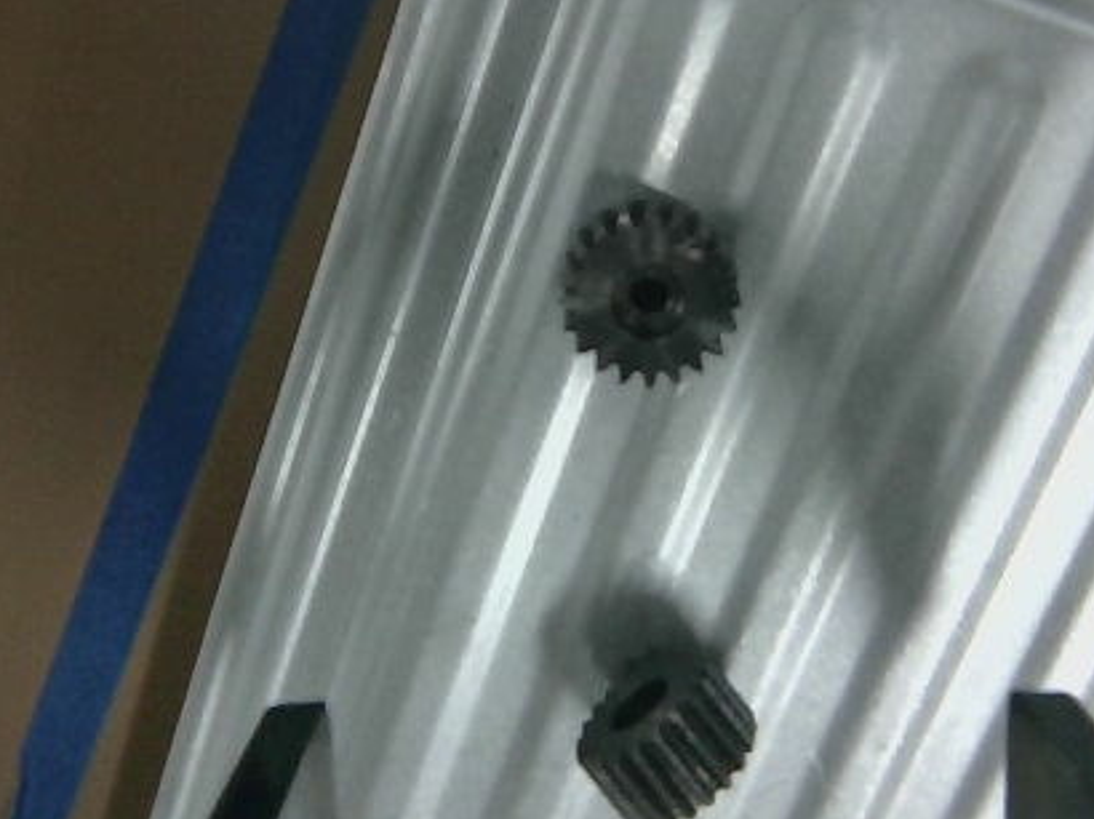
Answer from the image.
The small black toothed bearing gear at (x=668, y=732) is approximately 2.1 centimetres in width.
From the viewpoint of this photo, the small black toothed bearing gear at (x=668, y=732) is 15.5 centimetres away.
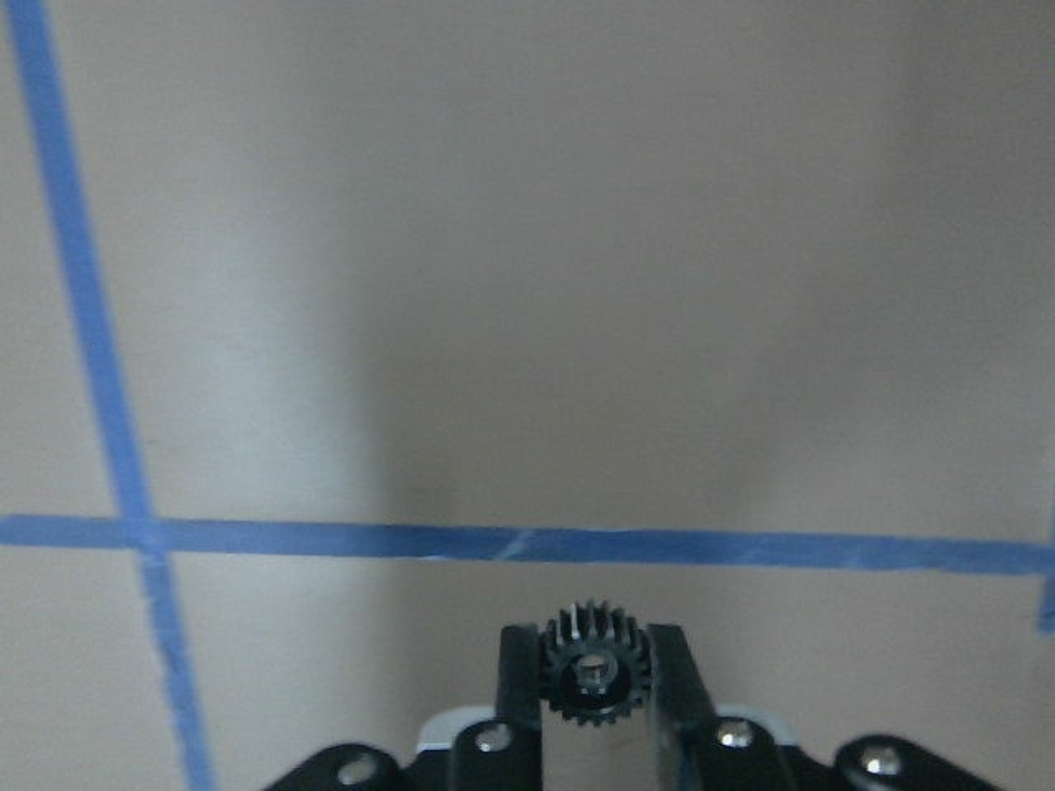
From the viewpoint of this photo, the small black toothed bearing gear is 14.4 centimetres away.
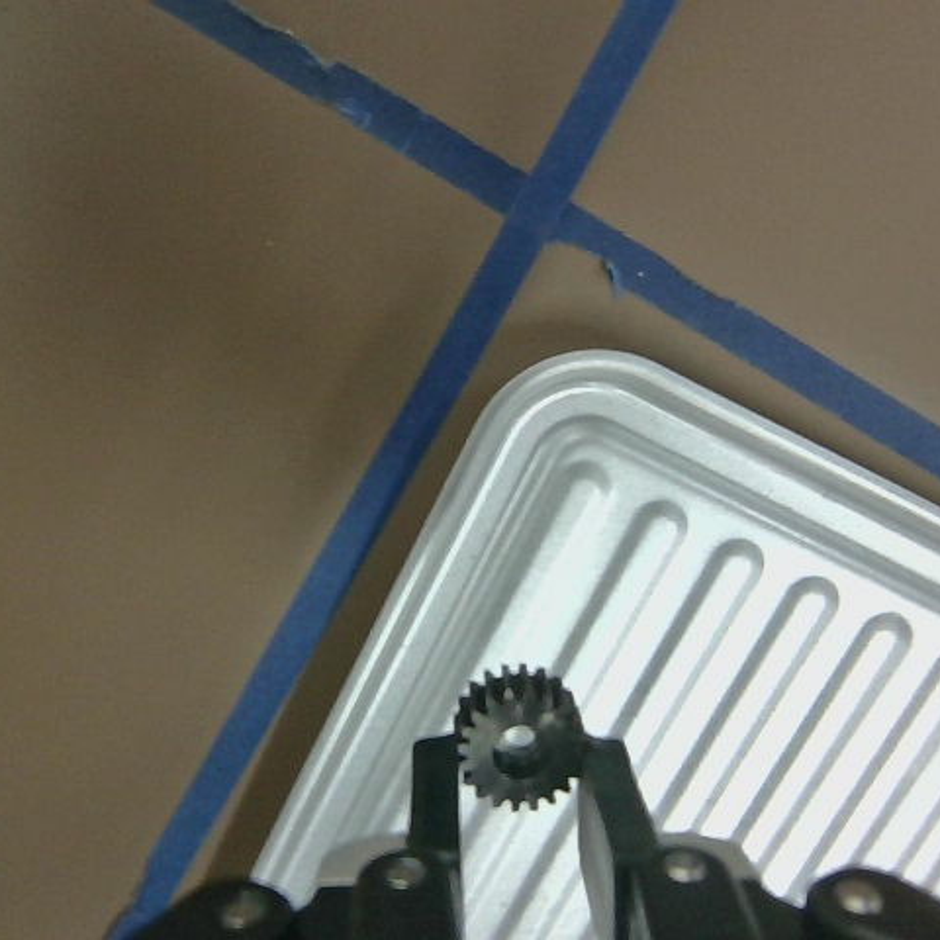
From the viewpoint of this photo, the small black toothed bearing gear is 16.3 centimetres away.
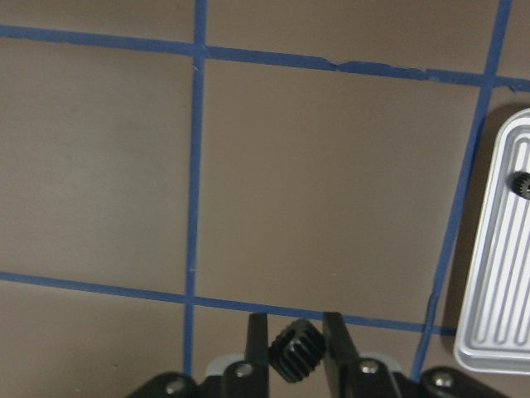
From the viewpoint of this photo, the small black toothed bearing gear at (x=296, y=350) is 14.2 centimetres away.
